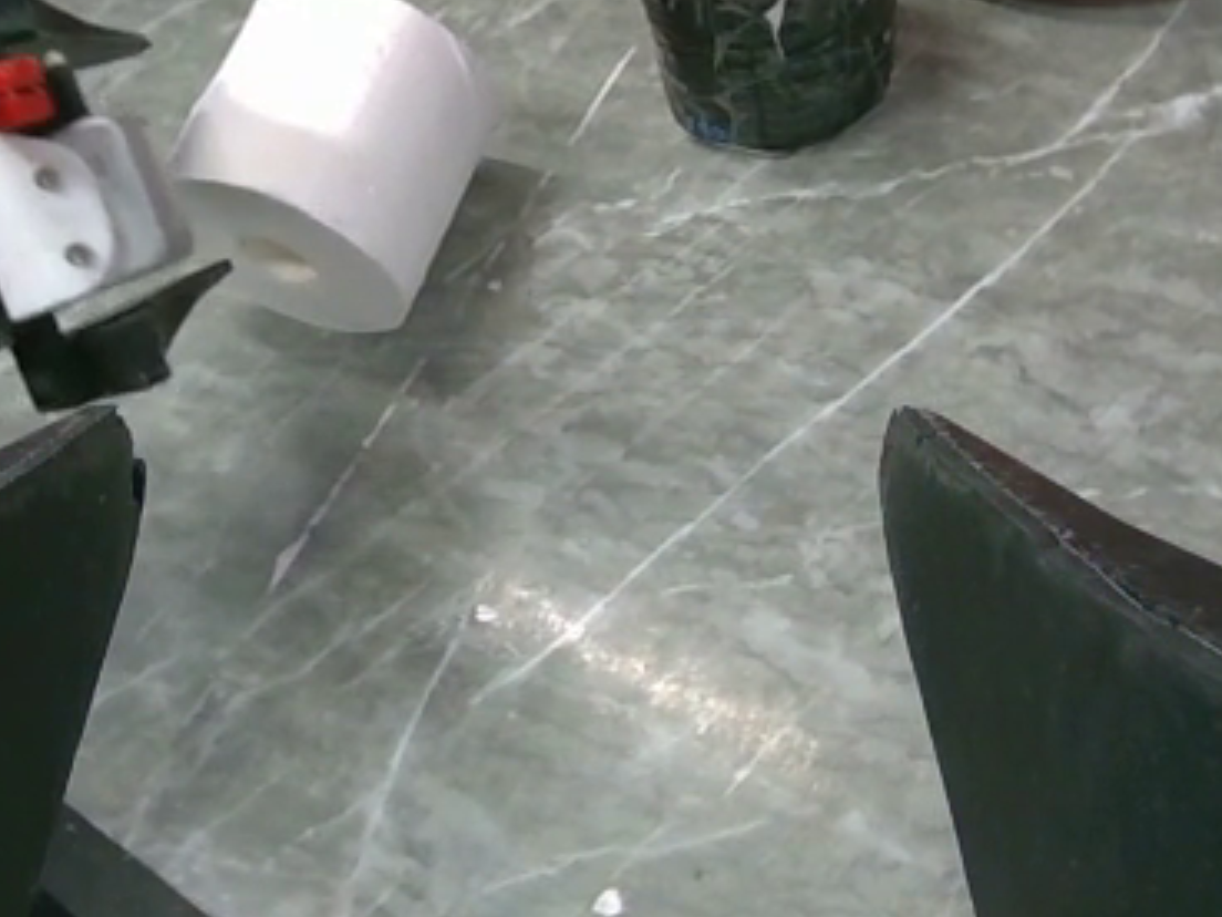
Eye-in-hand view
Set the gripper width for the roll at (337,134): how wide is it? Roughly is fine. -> about 4 inches
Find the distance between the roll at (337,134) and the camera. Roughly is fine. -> about 19 inches
